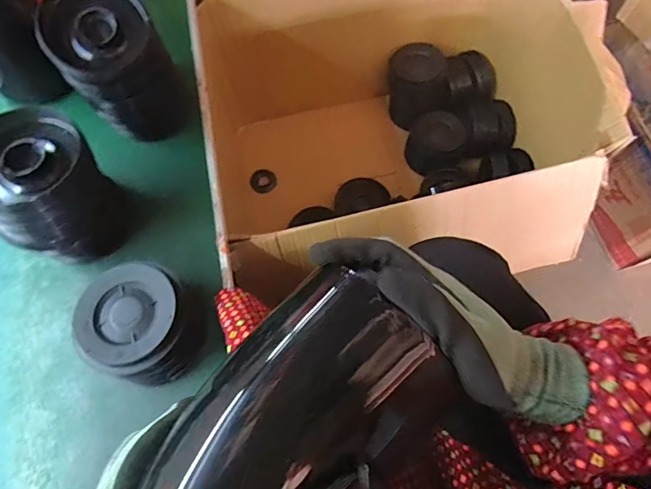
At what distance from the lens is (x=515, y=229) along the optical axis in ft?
2.349

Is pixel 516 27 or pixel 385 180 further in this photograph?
pixel 385 180

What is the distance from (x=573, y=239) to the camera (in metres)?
0.757

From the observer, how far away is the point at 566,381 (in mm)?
275

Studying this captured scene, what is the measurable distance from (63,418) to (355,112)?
0.843m

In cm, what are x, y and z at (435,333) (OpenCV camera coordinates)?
(6.2, 5.0, 25.5)

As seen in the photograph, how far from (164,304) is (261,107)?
26.95 inches

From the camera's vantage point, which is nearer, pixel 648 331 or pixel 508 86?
pixel 508 86

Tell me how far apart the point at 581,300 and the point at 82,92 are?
1328 mm

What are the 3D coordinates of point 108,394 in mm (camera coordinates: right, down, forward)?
(-256, 177, 533)

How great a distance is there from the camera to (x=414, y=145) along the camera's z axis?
3.439ft

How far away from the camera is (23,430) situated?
1.717 ft

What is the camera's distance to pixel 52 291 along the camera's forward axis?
1.898ft

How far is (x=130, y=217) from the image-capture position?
62.1 centimetres

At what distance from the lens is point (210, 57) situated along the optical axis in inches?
35.31

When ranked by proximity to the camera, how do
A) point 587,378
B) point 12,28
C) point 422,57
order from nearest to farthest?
1. point 587,378
2. point 12,28
3. point 422,57

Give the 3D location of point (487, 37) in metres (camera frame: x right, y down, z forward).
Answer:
(0.344, -0.440, 0.963)

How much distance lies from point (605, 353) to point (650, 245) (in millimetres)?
1128

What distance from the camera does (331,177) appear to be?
3.533ft

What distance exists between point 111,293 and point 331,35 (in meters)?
0.750

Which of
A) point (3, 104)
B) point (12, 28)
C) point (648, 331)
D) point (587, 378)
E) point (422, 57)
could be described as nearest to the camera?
point (587, 378)

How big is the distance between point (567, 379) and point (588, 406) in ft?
0.064

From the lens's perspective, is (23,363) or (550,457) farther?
(23,363)
